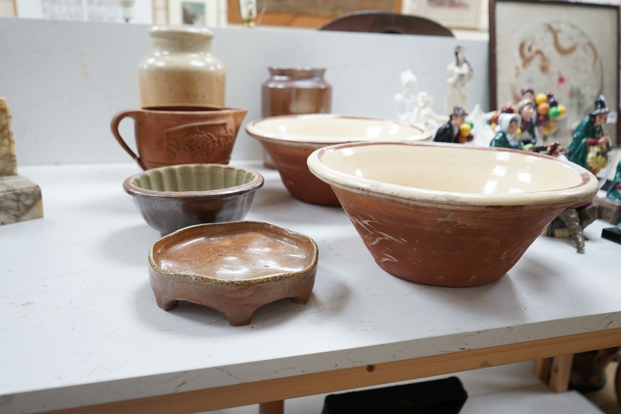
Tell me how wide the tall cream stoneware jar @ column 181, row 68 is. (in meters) 0.183 meters.
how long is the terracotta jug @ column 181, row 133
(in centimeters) 23.4 centimeters.
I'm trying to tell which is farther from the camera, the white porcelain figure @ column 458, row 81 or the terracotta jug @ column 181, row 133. The white porcelain figure.
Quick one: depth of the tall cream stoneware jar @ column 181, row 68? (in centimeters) 135.4 centimeters.
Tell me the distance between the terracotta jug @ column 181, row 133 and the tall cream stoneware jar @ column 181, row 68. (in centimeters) 22.3 centimeters.
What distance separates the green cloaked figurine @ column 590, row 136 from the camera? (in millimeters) 1189 millimeters.
